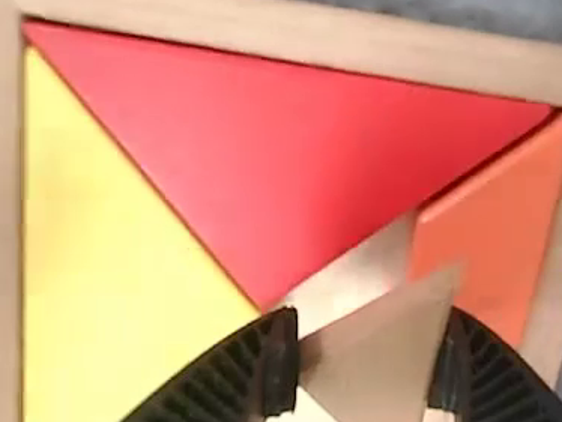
Q1. Tell me the distance from the camera to the red triangle @ [283, 149]. Tell me briefly.
A1. About 5.1in from the camera.

Q2. I'd like the distance from the camera to point [71, 320]. Tell me briefly.
A2. 5.9in or so.

Q3. Is the pale small triangle @ [373, 397] more in the foreground than point [305, 421]?
A3. yes

